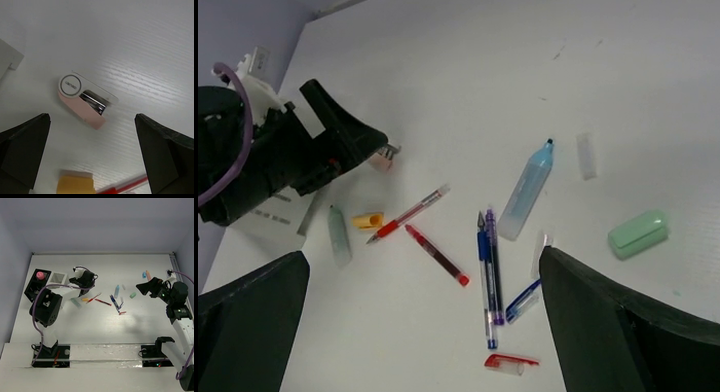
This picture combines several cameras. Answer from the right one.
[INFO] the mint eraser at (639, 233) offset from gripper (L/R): right by 6 inches
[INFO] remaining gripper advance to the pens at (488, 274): 5 inches
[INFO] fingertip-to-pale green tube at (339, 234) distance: 17 inches
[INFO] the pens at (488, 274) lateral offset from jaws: right by 2 inches
